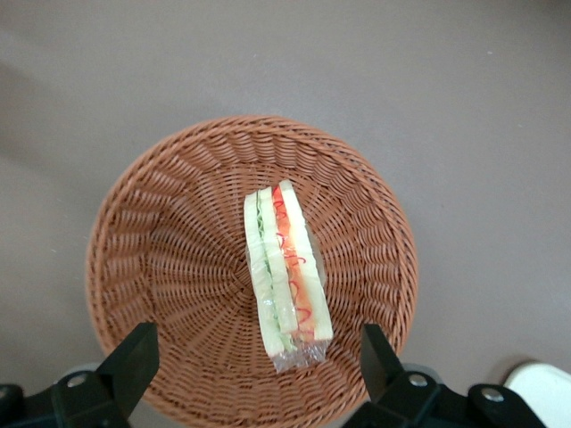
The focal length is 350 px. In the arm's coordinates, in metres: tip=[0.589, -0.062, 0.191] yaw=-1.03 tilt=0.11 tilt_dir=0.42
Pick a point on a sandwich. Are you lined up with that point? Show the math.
Sandwich: pixel (286, 272)
Where the gripper would land: (269, 283)
Gap right in the picture ≈ 0.013 m
Gap up in the picture ≈ 0.008 m
Picture right, in the arm's axes = (cos(yaw), sin(yaw)) = (cos(-1.03), sin(-1.03)) = (0.515, -0.857)
Picture up, in the arm's axes = (-sin(yaw), cos(yaw)) = (0.857, 0.515)
Move = gap right * picture right + gap up * picture up = 0.013 * (0.515, -0.857) + 0.008 * (0.857, 0.515) = (0.014, -0.007) m
New position = tip + move = (0.589, -0.062) + (0.014, -0.007) = (0.603, -0.069) m
Distance to move = sqrt(0.014^2 + (-0.007)^2) = 0.016 m
Lined up (within 0.02 m)? 0.016 < 0.02, so yes
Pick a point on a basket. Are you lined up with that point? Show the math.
Basket: pixel (169, 268)
Where the gripper would land: (269, 283)
Gap right in the picture ≈ -0.102 m
Gap up in the picture ≈ -0.005 m, ignoring height (the point only appears above the landing spot because of the viewpoint)
Picture right, in the arm's axes = (cos(yaw), sin(yaw)) = (cos(-1.03), sin(-1.03)) = (0.515, -0.857)
Picture up, in the arm's axes = (-sin(yaw), cos(yaw)) = (0.857, 0.515)
Move = gap right * picture right + gap up * picture up = -0.102 * (0.515, -0.857) + (-0.005) * (0.857, 0.515) = (-0.057, 0.085) m
New position = tip + move = (0.589, -0.062) + (-0.057, 0.085) = (0.532, 0.023) m
Distance to move = sqrt((-0.057)^2 + 0.085^2) = 0.102 m
Lined up (within 0.02 m)? 0.102 >= 0.02, so no
